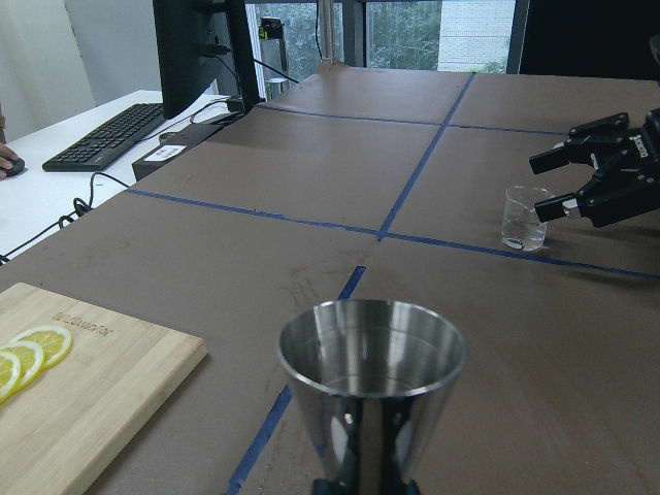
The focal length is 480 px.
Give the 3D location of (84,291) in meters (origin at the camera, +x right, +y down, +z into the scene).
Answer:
(-0.261, 0.044, 0.507)

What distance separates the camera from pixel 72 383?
378mm

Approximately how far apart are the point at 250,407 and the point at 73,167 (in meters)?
0.885

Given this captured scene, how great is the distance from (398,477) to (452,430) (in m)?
0.168

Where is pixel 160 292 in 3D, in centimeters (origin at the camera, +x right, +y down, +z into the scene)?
(-17.7, 4.4, 50.0)

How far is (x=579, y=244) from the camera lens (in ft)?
1.753

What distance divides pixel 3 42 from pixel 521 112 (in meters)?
2.216

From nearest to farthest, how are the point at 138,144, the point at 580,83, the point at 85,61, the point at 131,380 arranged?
the point at 131,380 → the point at 580,83 → the point at 138,144 → the point at 85,61

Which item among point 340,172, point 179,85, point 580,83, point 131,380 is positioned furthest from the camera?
point 580,83

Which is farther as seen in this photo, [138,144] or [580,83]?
[138,144]

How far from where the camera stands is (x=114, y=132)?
1187mm

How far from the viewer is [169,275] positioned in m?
0.524

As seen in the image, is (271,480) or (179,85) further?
(179,85)

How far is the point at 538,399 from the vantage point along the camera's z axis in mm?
363

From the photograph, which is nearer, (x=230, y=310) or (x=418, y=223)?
(x=230, y=310)

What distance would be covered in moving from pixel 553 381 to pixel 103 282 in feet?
1.477

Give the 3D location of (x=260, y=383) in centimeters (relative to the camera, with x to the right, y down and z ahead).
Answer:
(-5.7, 10.8, 39.1)

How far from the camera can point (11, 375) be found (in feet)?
1.228

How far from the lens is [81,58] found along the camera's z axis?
2040 millimetres

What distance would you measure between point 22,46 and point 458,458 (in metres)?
2.475

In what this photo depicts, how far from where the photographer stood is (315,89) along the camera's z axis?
44.60 inches

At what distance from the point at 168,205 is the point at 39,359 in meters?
0.311

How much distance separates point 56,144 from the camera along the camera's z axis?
119.1 centimetres
